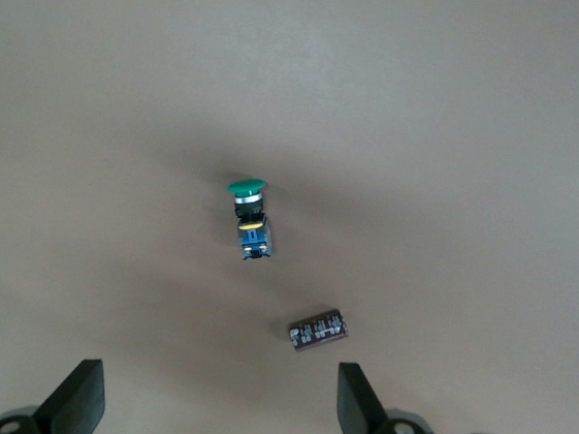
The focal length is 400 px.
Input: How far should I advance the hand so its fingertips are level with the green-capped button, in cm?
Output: 24.2 centimeters
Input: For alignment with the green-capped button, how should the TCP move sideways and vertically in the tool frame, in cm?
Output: Right by 0.9 centimeters; up by 7.0 centimeters
